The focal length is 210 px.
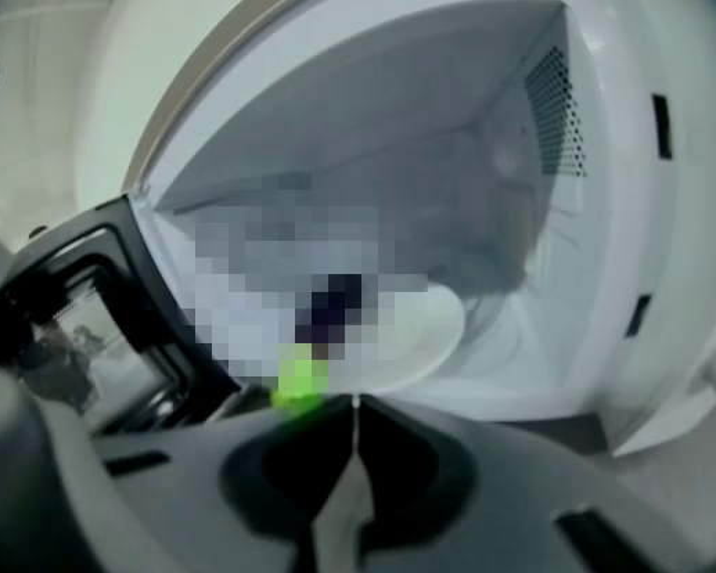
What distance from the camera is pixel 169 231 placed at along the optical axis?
148 mm

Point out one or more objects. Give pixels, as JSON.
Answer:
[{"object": "white plate", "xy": [430, 341]}, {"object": "eggplant", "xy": [327, 309]}]

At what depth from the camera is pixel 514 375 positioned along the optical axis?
104 millimetres

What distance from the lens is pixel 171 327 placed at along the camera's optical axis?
0.515 feet

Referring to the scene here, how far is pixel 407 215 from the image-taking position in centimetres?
31.1

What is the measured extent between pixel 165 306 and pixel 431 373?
233mm

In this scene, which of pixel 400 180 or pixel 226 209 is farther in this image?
pixel 400 180

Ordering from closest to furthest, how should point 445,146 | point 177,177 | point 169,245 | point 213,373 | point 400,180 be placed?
point 177,177 < point 169,245 < point 213,373 < point 445,146 < point 400,180

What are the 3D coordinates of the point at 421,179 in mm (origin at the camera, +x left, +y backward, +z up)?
(-93, -282, 158)

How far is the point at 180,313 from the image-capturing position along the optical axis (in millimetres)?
163

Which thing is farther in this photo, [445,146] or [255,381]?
[445,146]

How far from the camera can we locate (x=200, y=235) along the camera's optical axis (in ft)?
0.581

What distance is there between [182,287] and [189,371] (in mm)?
87

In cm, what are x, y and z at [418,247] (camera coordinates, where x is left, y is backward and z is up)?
(-9.1, -30.4, 6.0)

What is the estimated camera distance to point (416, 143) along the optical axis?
0.256 metres

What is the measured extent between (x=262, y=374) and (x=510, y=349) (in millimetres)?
230

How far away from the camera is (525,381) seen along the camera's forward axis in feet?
0.323

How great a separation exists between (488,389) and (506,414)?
0.090 feet
